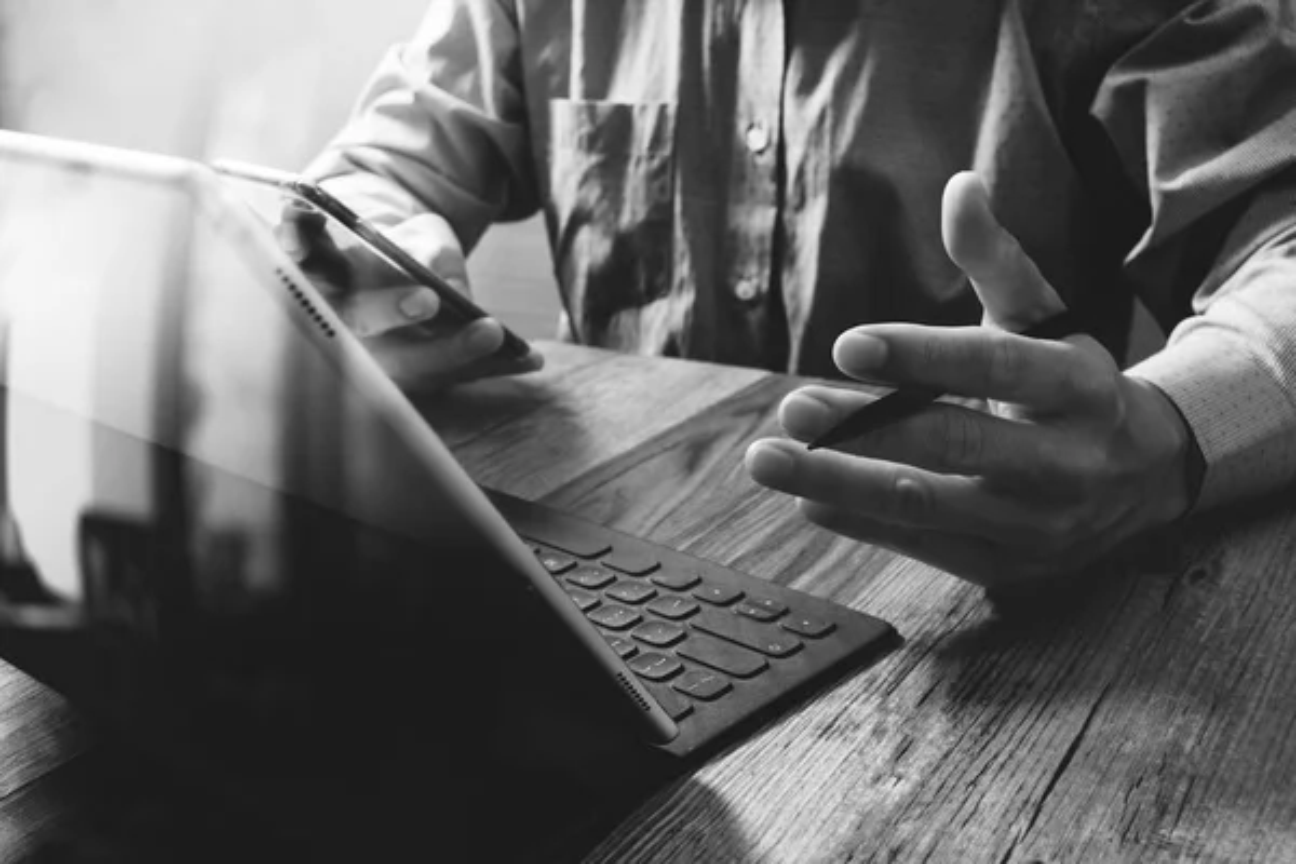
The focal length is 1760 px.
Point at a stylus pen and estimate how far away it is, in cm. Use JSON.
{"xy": [921, 396], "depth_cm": 59.7}
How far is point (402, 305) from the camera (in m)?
0.810
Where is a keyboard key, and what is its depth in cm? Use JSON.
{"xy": [746, 633], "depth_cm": 58.0}
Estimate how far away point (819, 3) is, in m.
1.002
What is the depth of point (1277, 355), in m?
0.708
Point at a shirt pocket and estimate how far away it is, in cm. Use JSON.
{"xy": [612, 206], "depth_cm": 111.1}
